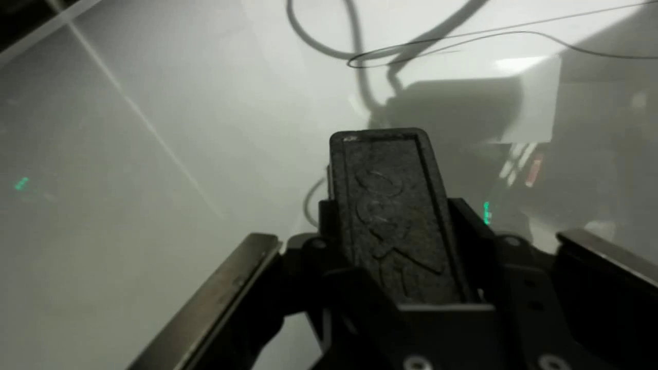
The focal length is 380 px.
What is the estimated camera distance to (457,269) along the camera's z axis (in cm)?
13.9

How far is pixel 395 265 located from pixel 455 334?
0.172 ft

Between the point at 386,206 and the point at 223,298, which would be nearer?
the point at 223,298

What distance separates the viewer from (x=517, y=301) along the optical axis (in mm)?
90

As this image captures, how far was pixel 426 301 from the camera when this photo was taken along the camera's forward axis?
0.13 meters

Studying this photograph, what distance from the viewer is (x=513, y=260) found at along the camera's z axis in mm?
115

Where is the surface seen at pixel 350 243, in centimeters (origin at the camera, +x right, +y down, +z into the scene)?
(0.9, 2.2, 14.4)

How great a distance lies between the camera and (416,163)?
0.558 feet

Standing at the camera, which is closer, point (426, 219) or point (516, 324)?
point (516, 324)

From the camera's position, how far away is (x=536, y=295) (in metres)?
0.09

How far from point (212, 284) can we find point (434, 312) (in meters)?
0.06

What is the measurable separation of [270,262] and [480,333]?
0.06 meters

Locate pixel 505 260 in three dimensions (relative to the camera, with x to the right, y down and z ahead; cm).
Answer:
(5.3, 2.2, 11.2)

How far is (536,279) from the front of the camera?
0.10 metres

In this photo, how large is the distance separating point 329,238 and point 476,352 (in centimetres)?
5.8

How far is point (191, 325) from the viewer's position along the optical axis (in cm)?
8.8

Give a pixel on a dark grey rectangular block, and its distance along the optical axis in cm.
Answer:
(390,175), 16.5 cm
